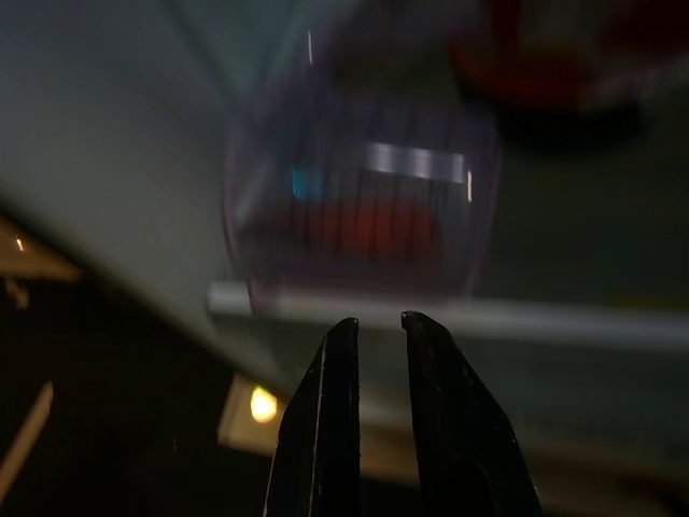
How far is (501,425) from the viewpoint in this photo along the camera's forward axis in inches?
2.84

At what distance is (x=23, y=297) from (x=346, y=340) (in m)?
0.90

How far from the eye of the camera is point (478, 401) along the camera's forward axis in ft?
0.25

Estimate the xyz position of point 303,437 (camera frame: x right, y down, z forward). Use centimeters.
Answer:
(-0.7, 3.0, 7.1)

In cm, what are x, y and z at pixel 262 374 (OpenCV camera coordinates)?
(-6.5, 9.5, 34.0)

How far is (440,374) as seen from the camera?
0.264 ft

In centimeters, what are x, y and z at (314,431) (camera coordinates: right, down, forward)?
(-0.5, 2.9, 7.0)

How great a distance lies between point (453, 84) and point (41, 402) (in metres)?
0.72

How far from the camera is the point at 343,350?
0.291ft

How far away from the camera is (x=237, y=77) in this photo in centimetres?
25.7

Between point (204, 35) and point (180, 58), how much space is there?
24 millimetres

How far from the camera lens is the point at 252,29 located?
0.861 feet

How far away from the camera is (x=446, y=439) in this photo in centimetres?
6.8

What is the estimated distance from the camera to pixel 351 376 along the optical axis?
8.2 cm

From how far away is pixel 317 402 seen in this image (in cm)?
7.6

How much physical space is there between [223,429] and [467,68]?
1.623 feet
